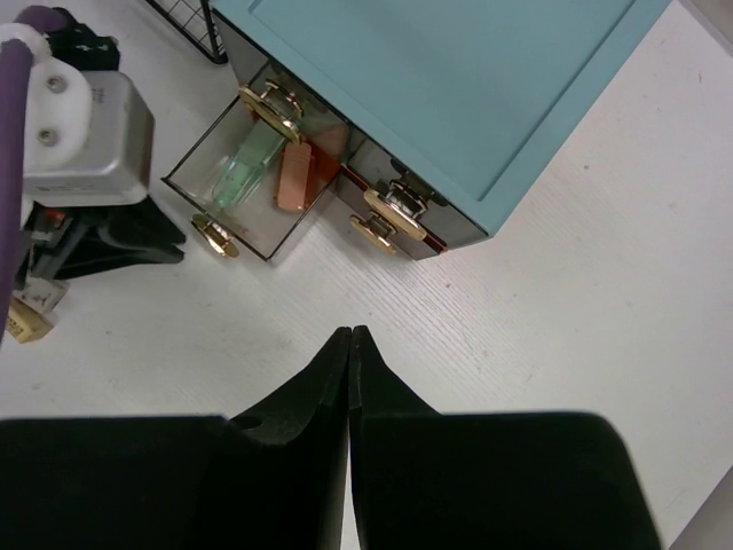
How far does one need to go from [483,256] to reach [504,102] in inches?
6.47

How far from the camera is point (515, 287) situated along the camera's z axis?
0.362m

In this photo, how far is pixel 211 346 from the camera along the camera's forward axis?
333 millimetres

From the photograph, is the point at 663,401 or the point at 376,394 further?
the point at 663,401

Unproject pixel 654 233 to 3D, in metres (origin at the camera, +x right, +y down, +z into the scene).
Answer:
(0.241, -0.038, 0.378)

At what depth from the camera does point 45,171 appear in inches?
5.84

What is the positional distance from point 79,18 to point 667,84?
0.472 metres

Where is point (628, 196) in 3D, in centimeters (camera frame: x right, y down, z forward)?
(21.8, -6.9, 37.7)

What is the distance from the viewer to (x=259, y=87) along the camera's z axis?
24.7 centimetres

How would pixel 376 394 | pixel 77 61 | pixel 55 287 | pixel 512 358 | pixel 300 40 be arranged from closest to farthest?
pixel 376 394, pixel 77 61, pixel 300 40, pixel 55 287, pixel 512 358

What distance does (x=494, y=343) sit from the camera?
0.359 m

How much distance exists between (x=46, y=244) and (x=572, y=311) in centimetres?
35.9

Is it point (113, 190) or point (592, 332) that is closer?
point (113, 190)

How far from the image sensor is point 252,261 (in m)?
0.338

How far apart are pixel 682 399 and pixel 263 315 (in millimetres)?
352

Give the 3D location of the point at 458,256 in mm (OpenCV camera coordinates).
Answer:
(71, -17, 358)

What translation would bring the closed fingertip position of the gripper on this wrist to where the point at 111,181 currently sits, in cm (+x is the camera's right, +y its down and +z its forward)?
(-8.5, -5.3, 0.8)

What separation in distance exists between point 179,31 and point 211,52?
2.9 cm

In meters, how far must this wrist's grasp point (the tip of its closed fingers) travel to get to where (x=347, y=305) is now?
0.197

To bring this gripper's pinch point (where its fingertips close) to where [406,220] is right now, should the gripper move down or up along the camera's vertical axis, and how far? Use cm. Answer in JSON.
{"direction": "up", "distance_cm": 4.8}

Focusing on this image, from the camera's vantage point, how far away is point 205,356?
332 millimetres

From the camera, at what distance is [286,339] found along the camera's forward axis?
0.340 m

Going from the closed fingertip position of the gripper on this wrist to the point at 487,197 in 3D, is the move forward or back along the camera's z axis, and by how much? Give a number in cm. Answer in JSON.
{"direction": "forward", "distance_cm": 5.8}

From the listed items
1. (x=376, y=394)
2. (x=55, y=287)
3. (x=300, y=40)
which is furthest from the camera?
(x=55, y=287)

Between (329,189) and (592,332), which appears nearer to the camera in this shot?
(329,189)

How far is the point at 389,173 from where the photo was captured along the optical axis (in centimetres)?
22.9

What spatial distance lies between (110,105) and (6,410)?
277 millimetres
